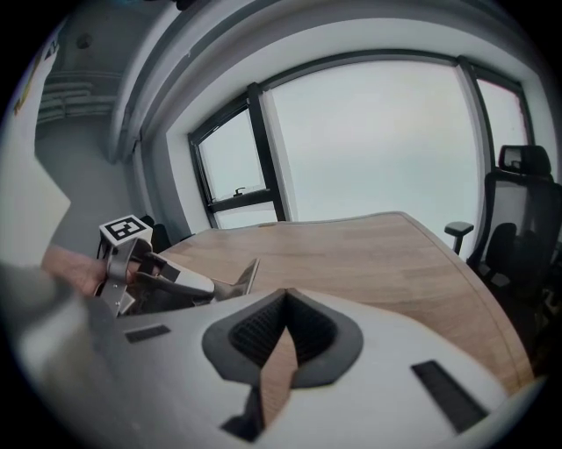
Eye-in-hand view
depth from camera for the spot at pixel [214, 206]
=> approximately 1.347 meters
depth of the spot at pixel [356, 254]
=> approximately 0.307 meters
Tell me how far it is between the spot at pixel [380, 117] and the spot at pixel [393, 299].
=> approximately 0.992 meters
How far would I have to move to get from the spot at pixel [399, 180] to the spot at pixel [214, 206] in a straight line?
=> approximately 1.648 meters
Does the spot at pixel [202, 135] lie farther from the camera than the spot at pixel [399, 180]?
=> yes
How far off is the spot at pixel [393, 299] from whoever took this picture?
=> approximately 0.161 meters
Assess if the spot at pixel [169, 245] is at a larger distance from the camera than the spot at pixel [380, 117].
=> yes
